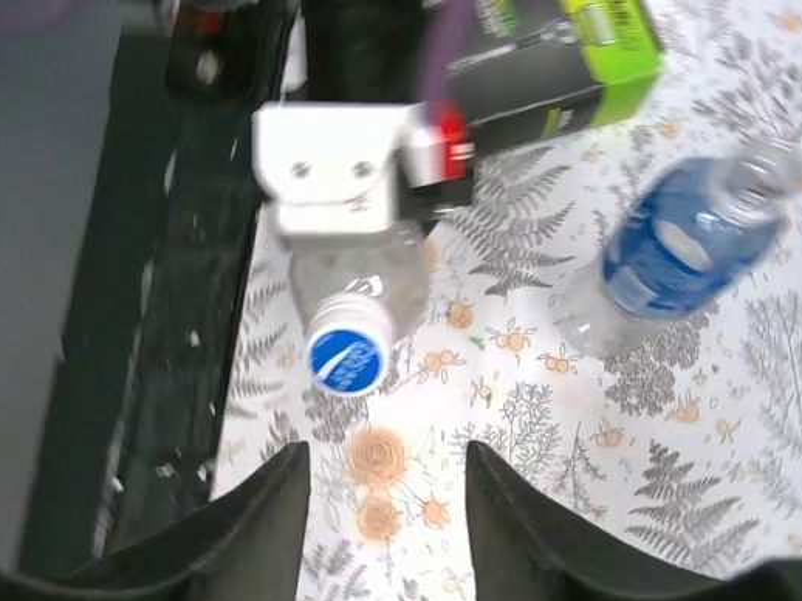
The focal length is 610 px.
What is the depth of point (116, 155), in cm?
45.7
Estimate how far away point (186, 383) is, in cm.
42.9
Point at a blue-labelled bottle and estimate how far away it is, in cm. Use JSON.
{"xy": [706, 223], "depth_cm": 26.0}
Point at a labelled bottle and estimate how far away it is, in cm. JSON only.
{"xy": [363, 285], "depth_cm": 22.1}
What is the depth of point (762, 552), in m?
0.41
